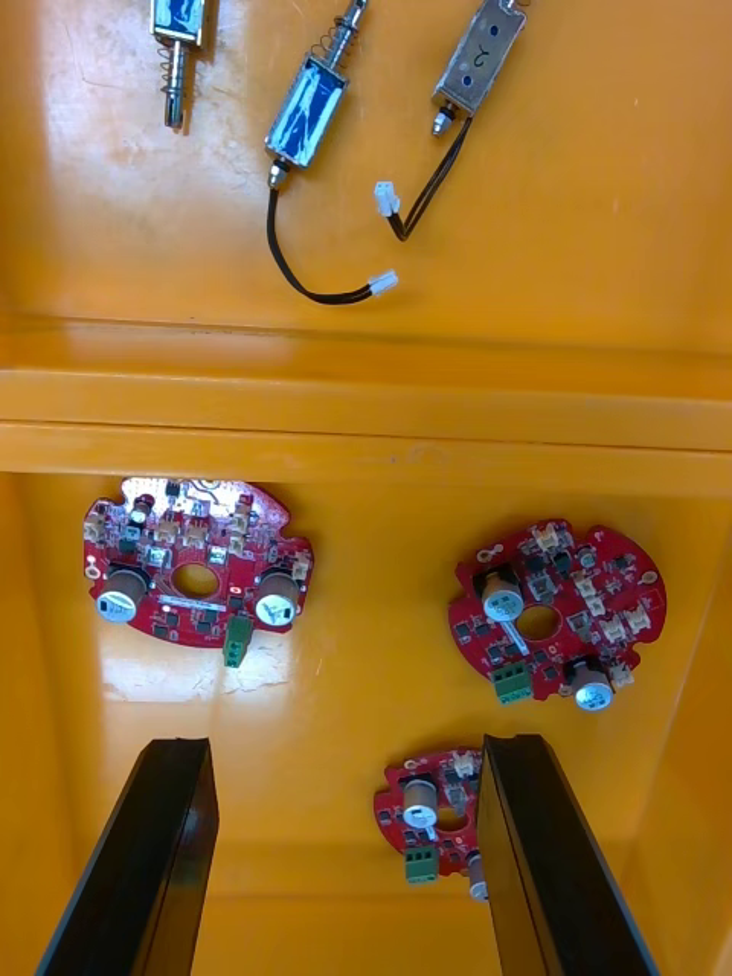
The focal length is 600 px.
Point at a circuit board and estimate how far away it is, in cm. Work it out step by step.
Location: (603, 595)
Edges: (450, 622), (665, 594)
Span in the image = √((665 - 450)² + (622 - 594)²) = 217 px
Actual span ≈ 9.1 cm
Depth = focal length · actual span / span in the image = 600 · 9.1 / 217 = 25.2 cm
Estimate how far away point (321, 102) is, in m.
0.187
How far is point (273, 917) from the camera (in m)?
0.323
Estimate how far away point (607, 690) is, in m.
0.256
